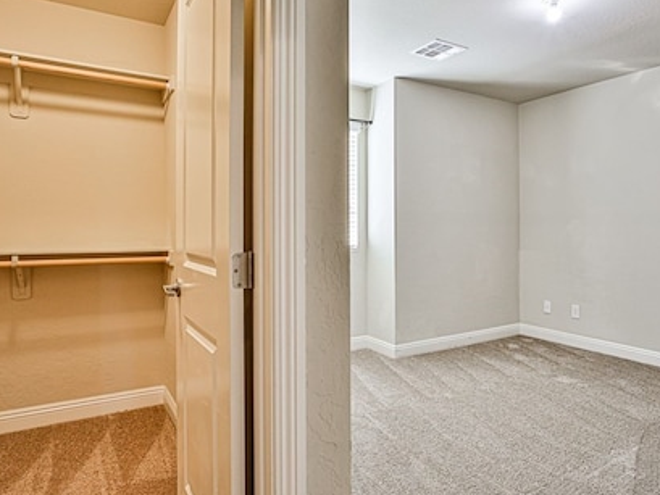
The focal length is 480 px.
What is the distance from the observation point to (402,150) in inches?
160

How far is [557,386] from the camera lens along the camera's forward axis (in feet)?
10.4

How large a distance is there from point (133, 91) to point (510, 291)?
3684 millimetres

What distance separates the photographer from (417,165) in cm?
412

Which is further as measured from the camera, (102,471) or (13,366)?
(13,366)

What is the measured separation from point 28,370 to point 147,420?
69 centimetres

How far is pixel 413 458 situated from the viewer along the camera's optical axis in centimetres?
230

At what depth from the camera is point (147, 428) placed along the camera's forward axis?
9.19 feet

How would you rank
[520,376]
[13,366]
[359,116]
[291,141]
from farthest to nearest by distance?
[359,116] → [520,376] → [13,366] → [291,141]

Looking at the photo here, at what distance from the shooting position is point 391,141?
4.05 metres

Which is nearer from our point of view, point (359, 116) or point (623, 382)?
point (623, 382)

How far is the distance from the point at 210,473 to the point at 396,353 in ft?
9.02

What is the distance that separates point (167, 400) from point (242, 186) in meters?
2.22

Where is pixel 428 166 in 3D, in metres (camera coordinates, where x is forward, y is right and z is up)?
(4.17, 0.89, 0.73)

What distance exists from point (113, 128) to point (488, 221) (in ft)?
10.6

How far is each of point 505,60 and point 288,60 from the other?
296cm

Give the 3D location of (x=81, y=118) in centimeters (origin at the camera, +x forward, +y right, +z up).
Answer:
(290, -140, 75)

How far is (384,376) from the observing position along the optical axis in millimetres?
3581

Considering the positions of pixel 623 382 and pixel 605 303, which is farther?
pixel 605 303

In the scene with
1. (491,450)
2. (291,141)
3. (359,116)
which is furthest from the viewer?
(359,116)

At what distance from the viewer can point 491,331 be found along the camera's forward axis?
451 centimetres

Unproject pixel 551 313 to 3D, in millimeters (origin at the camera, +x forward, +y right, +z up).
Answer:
(4390, 2134, -633)

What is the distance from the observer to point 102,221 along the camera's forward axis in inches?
118
